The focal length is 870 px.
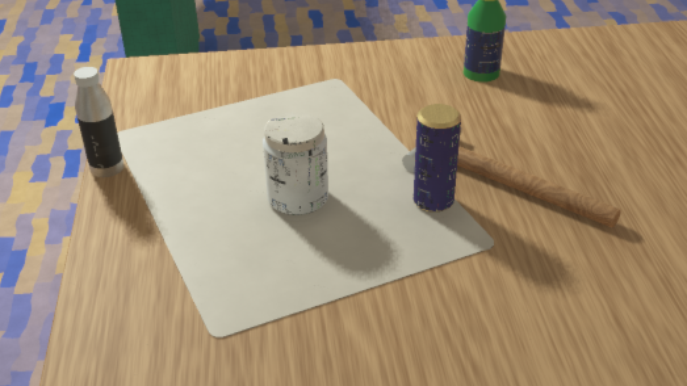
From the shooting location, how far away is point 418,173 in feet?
3.585

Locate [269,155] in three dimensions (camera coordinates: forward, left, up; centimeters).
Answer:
(107.0, 9.1, 4.6)

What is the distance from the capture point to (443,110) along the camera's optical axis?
1.060 metres

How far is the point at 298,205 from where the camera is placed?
3.609 ft

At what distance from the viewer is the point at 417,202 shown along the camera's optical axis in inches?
44.08

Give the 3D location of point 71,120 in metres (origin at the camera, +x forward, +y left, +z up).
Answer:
(2.687, 0.843, 0.226)

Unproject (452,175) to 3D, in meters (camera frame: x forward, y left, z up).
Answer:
(1.088, -0.136, 0.022)

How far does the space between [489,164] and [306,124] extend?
0.841ft

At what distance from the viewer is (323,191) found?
1.111 meters

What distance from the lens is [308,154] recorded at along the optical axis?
1061 millimetres

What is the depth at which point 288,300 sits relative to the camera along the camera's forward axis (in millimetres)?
991

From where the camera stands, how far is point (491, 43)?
134.8 cm

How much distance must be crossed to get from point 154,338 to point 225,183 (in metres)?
0.290

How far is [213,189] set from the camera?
1.163 meters
